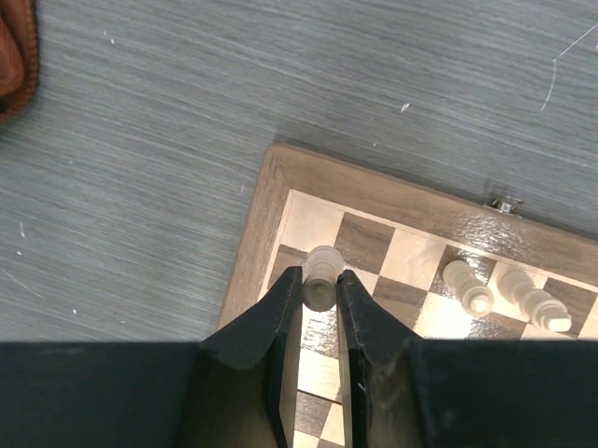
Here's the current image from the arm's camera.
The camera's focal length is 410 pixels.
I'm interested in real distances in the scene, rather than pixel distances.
As the crow flies, the point at (232,287) to the point at (413,395) is 222 millimetres.
The depth of the point at (452,321) exceeds that of the point at (316,302) by 99 millimetres.
The distance of the point at (316,302) from the point at (288,82) is about 160 millimetres.
Going straight from the point at (452,321) to the point at (347,65) covers 165 millimetres.
By my estimate, the point at (347,65) is 240 millimetres from the camera.
